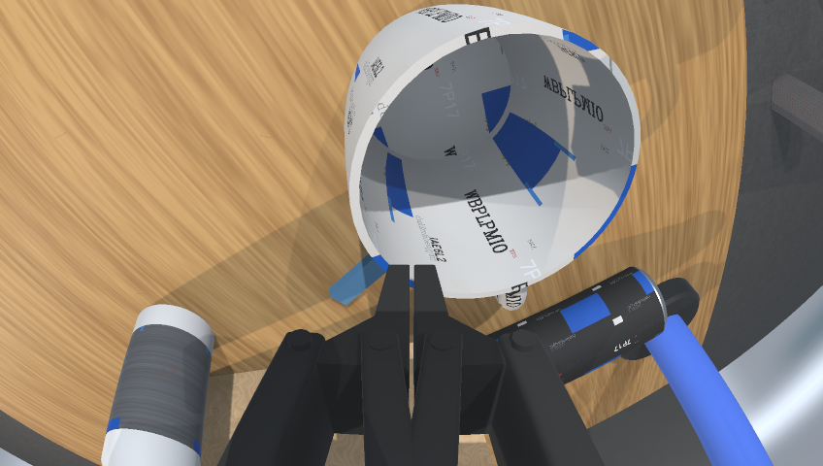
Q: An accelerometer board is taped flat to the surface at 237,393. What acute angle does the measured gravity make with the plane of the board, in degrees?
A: 0 deg
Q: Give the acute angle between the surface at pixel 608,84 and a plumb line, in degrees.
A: 0 deg
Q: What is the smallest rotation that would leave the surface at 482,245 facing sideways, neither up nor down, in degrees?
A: 1 deg
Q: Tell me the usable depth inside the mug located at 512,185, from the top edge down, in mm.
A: 74 mm
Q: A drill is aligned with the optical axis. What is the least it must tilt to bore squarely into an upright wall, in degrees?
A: 50 deg
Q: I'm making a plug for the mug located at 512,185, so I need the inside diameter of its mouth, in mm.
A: 75 mm
